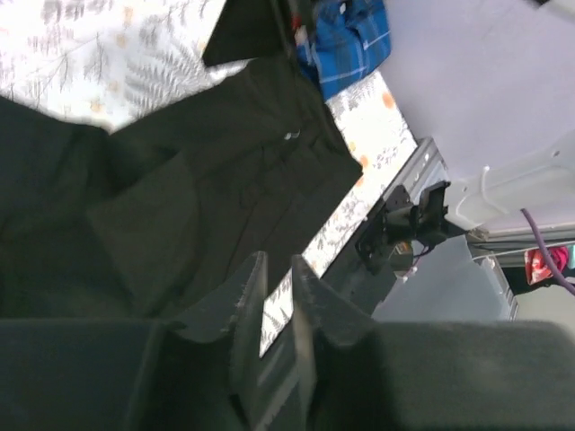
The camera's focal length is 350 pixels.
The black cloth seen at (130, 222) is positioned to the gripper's left.
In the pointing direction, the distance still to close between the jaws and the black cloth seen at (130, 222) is 14.7 centimetres.
